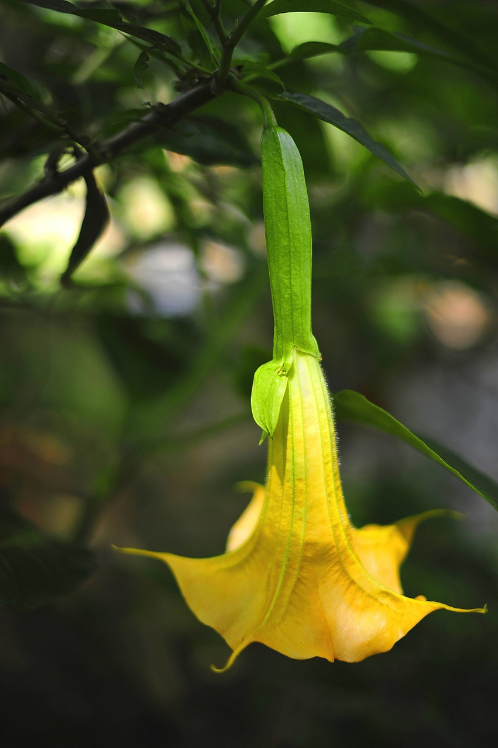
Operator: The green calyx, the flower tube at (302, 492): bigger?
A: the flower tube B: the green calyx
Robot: A: the flower tube
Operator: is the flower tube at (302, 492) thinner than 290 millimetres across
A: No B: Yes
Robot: B: Yes
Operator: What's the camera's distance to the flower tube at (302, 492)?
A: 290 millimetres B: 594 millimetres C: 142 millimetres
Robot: A: 290 millimetres
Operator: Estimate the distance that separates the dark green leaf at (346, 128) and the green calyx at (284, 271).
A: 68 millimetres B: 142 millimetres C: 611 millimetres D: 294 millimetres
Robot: A: 68 millimetres
